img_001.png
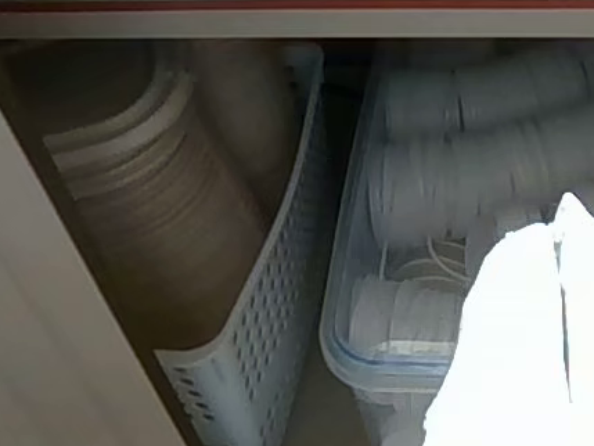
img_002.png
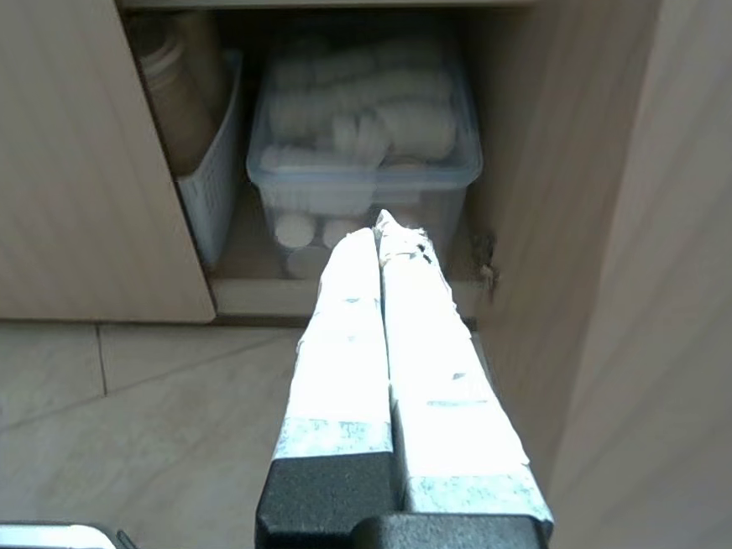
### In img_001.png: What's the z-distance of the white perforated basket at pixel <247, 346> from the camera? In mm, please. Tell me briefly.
Its depth is about 656 millimeters.

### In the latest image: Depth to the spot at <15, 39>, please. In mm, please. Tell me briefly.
I'd estimate 489 millimeters.

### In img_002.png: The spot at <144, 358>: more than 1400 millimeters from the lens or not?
no

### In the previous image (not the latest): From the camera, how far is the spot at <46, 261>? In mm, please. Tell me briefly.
444 millimeters or so.

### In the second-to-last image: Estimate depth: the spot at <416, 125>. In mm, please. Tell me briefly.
I'd say 702 millimeters.

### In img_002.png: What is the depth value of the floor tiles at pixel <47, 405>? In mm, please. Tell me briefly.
I'd say 799 millimeters.

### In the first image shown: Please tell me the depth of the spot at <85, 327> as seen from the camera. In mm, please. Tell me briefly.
The spot at <85, 327> sits about 477 millimeters away.

